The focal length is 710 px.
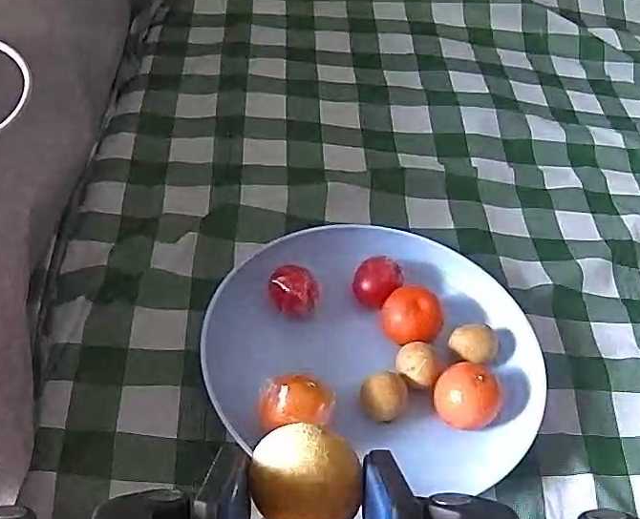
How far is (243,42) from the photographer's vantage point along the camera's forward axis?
24.90 inches

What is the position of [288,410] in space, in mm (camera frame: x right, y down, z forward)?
(-16, 74, 342)

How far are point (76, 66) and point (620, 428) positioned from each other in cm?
41.4

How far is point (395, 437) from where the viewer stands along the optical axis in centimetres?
37.6

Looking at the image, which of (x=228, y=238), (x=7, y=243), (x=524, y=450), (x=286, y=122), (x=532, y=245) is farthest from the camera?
(x=286, y=122)

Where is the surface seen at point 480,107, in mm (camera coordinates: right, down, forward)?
(140, -134, 602)

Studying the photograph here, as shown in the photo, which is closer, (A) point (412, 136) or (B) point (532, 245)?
(B) point (532, 245)

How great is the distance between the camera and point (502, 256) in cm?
48.7

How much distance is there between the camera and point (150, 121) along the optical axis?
542 mm

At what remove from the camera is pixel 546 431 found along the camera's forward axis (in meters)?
0.390

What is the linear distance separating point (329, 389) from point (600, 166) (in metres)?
0.354

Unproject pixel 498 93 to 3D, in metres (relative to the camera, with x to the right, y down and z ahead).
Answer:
(0.161, -0.152, 0.619)

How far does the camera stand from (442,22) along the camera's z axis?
2.259 ft

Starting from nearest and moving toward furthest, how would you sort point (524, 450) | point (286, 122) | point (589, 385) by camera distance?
point (524, 450) → point (589, 385) → point (286, 122)

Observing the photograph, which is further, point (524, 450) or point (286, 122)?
point (286, 122)

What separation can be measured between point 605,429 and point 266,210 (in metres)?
0.262

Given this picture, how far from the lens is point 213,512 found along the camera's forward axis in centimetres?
10.5

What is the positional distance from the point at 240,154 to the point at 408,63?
0.680 feet

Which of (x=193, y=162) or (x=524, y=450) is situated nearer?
(x=524, y=450)

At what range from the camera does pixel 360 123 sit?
0.573m

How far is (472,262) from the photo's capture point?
444 mm

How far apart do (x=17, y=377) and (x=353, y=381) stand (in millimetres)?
184

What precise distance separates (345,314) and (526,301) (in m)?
0.125
